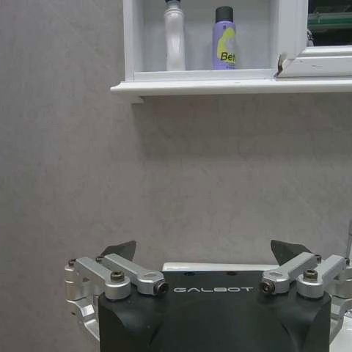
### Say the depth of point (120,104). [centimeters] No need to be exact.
Point (120,104) appears at a camera distance of 64 cm.

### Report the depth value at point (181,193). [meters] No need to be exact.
Point (181,193) has a depth from the camera of 0.65 m.

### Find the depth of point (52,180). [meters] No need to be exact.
From where the picture was taken, point (52,180) is about 0.69 m away.

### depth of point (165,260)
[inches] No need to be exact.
Point (165,260) is at a depth of 26 in.

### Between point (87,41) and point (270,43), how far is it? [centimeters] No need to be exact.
In the real scene, point (270,43) and point (87,41) are separated by 39 cm, point to point.

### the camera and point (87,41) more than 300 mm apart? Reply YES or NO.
YES.

